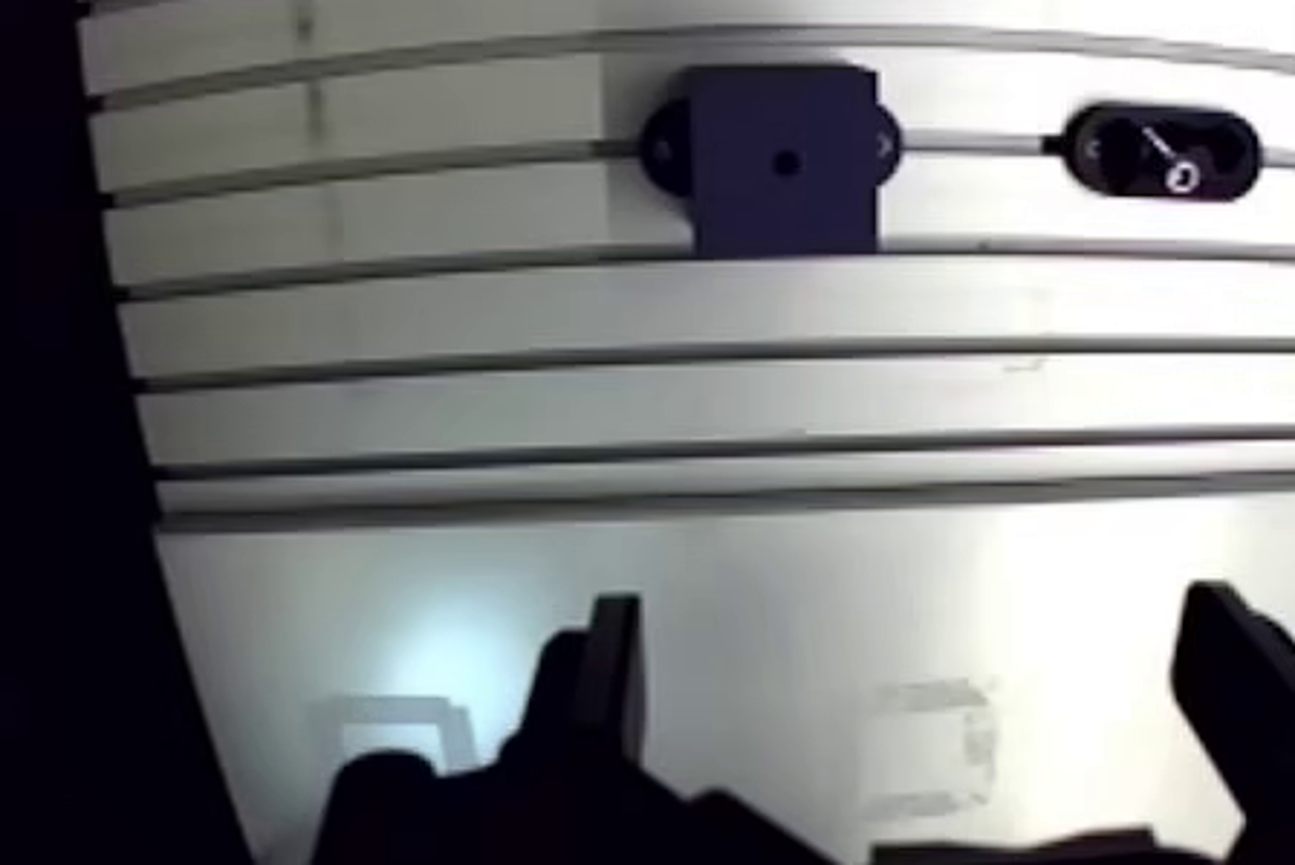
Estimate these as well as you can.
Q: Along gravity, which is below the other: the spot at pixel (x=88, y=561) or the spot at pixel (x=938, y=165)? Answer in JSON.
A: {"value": "spot at pixel (x=938, y=165)"}
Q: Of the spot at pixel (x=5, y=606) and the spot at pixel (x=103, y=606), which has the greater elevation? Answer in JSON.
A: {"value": "spot at pixel (x=5, y=606)"}
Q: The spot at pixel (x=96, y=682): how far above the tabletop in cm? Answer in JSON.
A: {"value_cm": 2.8}
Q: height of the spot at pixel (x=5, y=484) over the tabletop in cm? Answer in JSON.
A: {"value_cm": 6.2}
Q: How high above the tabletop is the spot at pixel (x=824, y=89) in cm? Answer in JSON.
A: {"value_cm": 7.2}
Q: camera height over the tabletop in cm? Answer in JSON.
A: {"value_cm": 51.3}
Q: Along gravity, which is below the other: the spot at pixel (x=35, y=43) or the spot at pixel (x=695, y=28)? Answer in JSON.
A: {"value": "spot at pixel (x=695, y=28)"}
